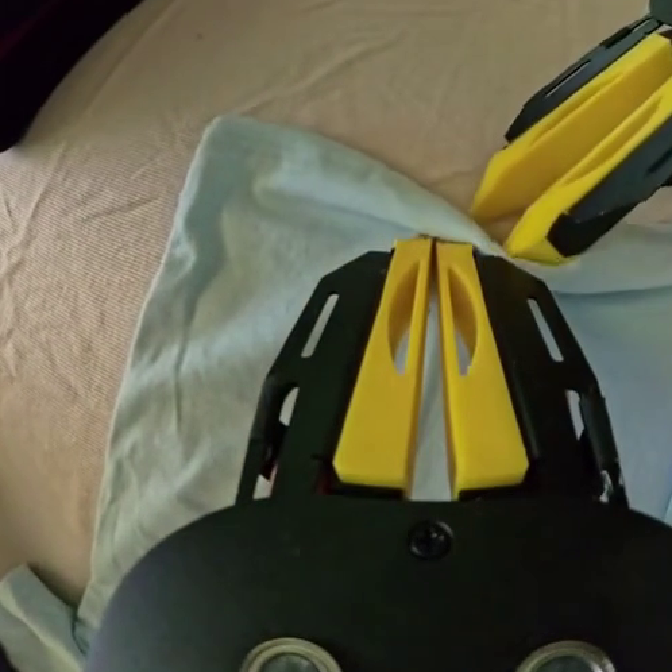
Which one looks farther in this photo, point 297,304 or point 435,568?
point 297,304

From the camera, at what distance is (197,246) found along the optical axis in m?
0.183

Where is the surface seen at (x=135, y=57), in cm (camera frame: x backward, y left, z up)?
(-19.7, 14.9, 17.1)

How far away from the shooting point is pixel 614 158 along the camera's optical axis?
91mm

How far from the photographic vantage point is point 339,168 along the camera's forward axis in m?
0.168

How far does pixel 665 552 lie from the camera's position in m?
0.040

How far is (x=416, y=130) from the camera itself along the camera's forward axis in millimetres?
181

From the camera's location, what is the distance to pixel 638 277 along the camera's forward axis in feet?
0.506

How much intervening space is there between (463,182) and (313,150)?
0.079 metres

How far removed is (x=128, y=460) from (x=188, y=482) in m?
0.034

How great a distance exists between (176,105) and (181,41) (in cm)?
5.6

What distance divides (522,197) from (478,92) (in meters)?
0.086

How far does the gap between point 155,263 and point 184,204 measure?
0.111 ft

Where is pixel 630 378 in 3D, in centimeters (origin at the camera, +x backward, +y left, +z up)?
(-16.1, -15.1, -3.1)

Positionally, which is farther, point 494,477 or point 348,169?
point 348,169

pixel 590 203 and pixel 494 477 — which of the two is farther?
pixel 590 203

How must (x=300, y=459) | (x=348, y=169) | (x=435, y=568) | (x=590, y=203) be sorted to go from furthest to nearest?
(x=348, y=169) → (x=590, y=203) → (x=300, y=459) → (x=435, y=568)

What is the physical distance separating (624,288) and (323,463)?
176mm

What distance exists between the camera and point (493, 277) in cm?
9.7

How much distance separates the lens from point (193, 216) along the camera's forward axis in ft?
0.591

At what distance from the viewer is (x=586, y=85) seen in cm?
10.9

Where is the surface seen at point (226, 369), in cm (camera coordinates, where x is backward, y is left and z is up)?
(-18.3, 5.3, -1.7)

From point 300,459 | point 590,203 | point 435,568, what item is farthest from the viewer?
point 590,203
